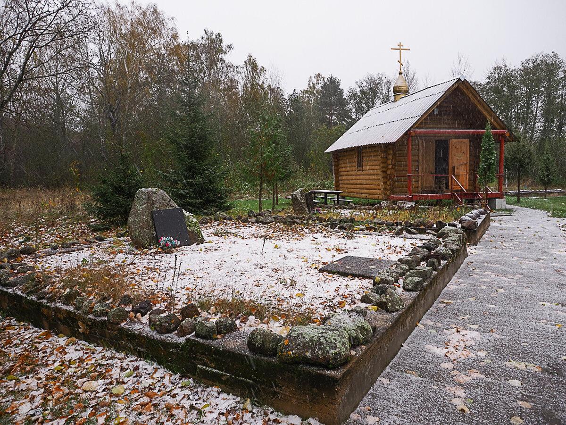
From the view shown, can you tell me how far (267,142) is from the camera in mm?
12656

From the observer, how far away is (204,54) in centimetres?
2603

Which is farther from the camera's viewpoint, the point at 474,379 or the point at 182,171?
the point at 182,171

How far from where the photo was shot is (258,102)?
25297 millimetres

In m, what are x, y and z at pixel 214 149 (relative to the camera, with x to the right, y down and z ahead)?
(-2.52, -2.32, 11.91)

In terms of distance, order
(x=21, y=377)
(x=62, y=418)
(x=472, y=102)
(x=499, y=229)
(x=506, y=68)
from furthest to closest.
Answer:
(x=506, y=68), (x=472, y=102), (x=499, y=229), (x=21, y=377), (x=62, y=418)

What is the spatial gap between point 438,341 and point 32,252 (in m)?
7.47

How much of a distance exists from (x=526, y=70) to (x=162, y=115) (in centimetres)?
2926

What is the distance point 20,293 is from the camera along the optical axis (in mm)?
4145

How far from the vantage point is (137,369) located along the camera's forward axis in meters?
2.95

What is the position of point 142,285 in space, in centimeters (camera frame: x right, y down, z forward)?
(-195, 102, 451)

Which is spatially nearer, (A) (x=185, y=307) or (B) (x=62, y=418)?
(B) (x=62, y=418)

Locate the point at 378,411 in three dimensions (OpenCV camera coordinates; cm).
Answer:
(71, 148, 242)

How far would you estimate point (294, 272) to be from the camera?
5102mm

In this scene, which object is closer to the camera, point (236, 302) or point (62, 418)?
point (62, 418)

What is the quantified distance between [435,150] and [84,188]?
17.7 metres

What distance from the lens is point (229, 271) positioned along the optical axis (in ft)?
17.0

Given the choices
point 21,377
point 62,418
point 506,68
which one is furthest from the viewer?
point 506,68

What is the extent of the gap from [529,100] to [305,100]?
2069 centimetres

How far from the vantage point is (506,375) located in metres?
2.82

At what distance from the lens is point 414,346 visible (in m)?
3.35

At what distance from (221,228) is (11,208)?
844 centimetres

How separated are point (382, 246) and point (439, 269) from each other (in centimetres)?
199
